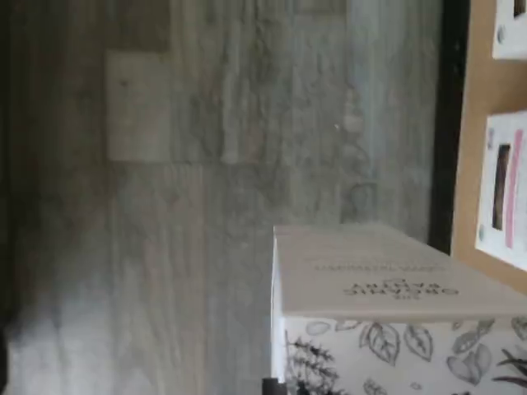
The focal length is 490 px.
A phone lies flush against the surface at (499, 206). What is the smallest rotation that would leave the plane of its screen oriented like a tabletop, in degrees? 86
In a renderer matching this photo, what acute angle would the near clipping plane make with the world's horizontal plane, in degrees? 7
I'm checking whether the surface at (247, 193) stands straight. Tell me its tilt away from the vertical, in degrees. 90
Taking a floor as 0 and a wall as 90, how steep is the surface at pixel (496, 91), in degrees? 6
